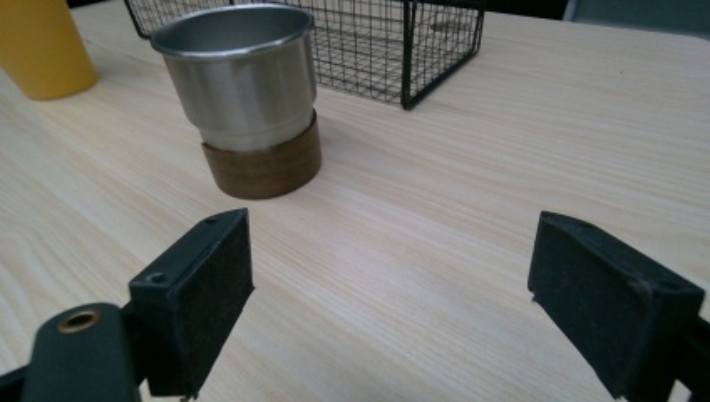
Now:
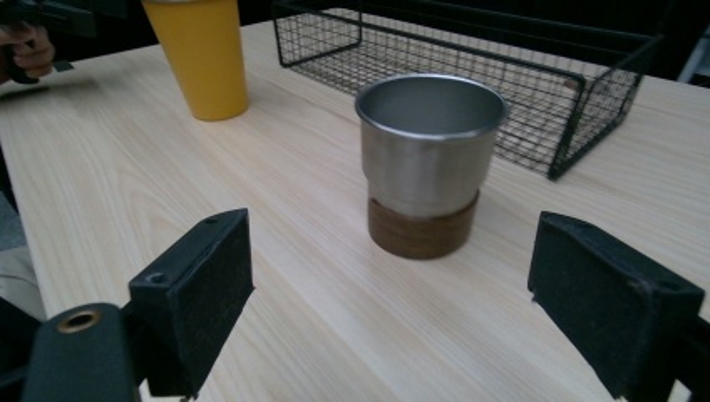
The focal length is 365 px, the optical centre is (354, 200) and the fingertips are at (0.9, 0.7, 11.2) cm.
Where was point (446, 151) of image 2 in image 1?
[259, 67]
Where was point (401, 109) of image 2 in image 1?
[211, 38]
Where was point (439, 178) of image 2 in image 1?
[262, 100]
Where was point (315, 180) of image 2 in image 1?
[166, 142]
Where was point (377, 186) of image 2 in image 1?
[204, 128]
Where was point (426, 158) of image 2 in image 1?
[240, 80]
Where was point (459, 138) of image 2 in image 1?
[266, 47]
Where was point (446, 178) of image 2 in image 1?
[269, 98]
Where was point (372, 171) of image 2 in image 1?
[193, 111]
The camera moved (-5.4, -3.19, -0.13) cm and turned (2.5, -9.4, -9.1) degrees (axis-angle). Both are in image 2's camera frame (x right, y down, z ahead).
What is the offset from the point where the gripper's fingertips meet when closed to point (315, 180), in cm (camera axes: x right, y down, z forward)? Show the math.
Match in image 1: (166, 142)
Lens distortion: small
With the camera's turn undone = (166, 142) rotated by (-2.5, 9.4, 9.1) degrees = (246, 139)
Disparity in x = 246 − 315 = -69 px
Pixels from centre = 246 − 354 = -108 px
Depth = (focal length × move right − pixels from centre × move ahead) ÷ disparity = (365 × (-5.4) − (-108) × (-0.13)) ÷ (-69) = (-1971 − 14.04) ÷ (-69) = -1985.04 ÷ (-69) = 28.8 cm
Right of the camera = (x − centre x) × depth ÷ focal length = (315 − 354) × 28.8 ÷ 365 = -3.1 cm
Down from the camera = (y − centre y) × depth ÷ focal length = (180 − 200) × 28.8 ÷ 365 = -1.6 cm
Offset = (right, down, depth) − fingertips = (-3.1, -1.6, 28.8) − (0.9, 0.7, 11.2) = (-4.0, -2.3, 17.6) cm
Is that point where the fingertips would close? no
